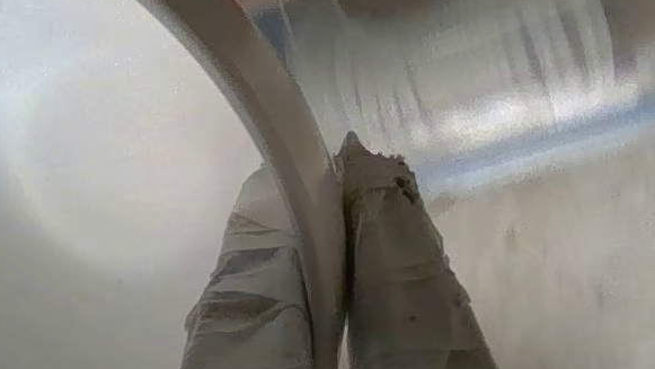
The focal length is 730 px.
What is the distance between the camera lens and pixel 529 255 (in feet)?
2.127

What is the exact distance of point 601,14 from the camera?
0.365 metres

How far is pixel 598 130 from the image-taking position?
0.370 metres

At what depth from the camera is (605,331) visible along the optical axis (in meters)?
0.630

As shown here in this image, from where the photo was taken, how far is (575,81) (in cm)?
37.1

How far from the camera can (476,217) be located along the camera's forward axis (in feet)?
2.179

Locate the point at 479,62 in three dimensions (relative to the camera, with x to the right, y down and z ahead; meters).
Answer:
(0.078, -0.063, 0.391)

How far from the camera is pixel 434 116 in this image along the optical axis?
40.3 cm

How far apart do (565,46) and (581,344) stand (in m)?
0.354

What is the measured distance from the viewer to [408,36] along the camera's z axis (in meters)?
0.409

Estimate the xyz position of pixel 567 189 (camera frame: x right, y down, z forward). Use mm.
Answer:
(199, 4, 627)

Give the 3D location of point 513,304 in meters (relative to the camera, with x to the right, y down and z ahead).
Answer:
(0.164, 0.107, 0.661)

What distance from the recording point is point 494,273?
664mm
